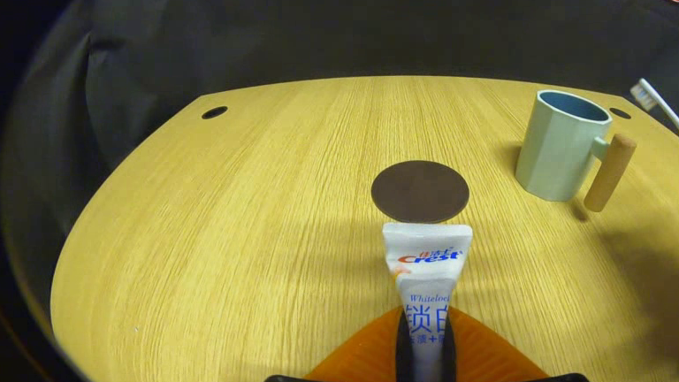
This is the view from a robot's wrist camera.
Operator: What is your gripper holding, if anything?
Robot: My gripper is holding a white tube of Crest toothpaste.
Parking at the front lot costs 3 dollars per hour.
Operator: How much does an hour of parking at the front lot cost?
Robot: 3 dollars
Operator: Looking at this photo, would you say the round dark coaster seen at (419,190) is nearer to the camera than the cup seen at (560,146)? Yes or no?
Robot: No.
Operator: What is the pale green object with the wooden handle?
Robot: It is a mug.
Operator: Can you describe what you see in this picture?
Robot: A light wooden tabletop with a dark round disc, a pale green mug with a wooden handle and a toothbrush at the right edge, while a white toothpaste tube is held in the foreground against a black cloth backdrop.
